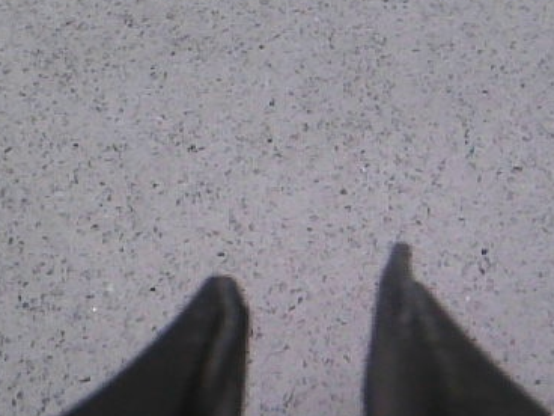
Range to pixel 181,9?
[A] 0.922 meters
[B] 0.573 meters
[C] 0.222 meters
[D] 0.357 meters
D
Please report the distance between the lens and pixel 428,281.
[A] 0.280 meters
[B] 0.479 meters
A
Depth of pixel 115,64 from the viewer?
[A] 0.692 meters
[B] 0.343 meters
B
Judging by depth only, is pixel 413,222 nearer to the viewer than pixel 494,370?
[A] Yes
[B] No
B
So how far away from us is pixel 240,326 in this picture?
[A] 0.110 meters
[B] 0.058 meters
A
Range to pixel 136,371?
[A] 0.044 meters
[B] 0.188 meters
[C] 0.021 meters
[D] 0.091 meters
D
